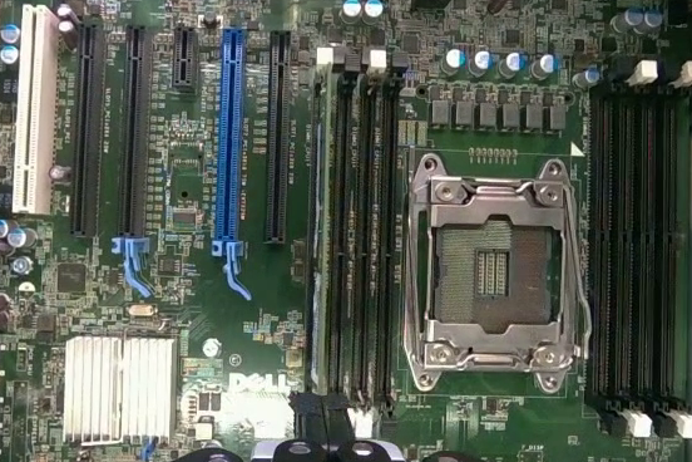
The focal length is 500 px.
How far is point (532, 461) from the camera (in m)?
0.22
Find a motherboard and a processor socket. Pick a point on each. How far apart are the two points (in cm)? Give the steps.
Motherboard: at (367, 163), depth ≈ 21.7 cm
Processor socket: at (493, 275), depth ≈ 21.6 cm
Gap across the image ≈ 7.4 cm
Depth gap = 21.7 - 21.6 = 0.1 cm
Distance = √(gap across the image² + depth gap²) = √(7.4² + 0.1²) = 7.4 cm
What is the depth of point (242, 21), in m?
0.22
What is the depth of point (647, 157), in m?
0.22
